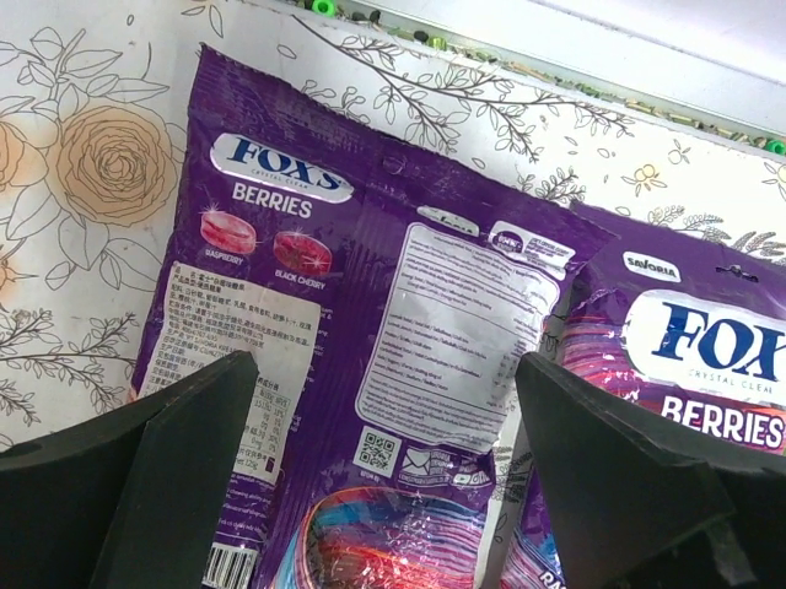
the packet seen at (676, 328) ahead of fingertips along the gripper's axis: 1.9 centimetres
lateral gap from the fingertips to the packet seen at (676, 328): 10.3 centimetres to the right
